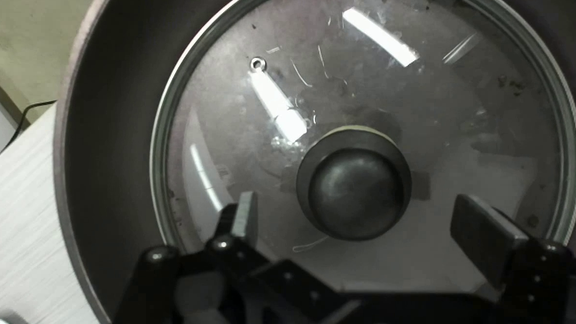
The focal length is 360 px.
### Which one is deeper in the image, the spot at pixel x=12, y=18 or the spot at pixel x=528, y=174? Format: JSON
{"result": "spot at pixel x=12, y=18"}

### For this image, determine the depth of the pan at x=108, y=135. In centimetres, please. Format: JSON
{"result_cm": 21.7}

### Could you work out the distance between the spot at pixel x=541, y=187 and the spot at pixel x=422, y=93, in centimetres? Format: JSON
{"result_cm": 8.8}

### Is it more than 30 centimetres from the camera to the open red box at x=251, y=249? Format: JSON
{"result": null}

